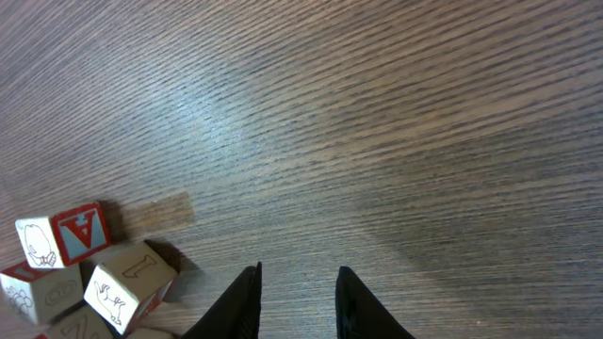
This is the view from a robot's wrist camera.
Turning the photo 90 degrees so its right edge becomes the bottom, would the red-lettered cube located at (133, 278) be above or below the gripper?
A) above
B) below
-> A
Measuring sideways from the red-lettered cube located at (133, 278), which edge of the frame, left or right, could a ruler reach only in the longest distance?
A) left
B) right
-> B
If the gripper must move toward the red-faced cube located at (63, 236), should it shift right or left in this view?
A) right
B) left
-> B
